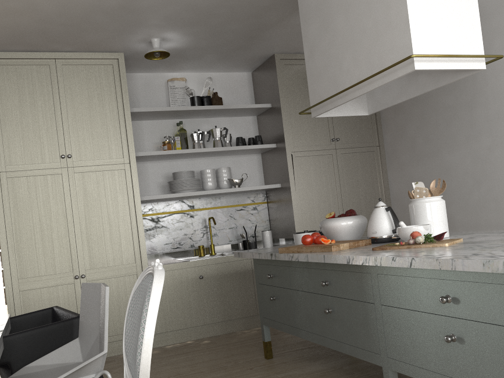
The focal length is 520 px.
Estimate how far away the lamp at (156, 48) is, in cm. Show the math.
Edges: (144, 54), (170, 54)
Physical size ≈ 19.4 cm
Apparent size = 170 − 144 = 26 px
Depth = focal length × physical size ÷ apparent size = 520 × 19.4 ÷ 26 = 388.0 cm
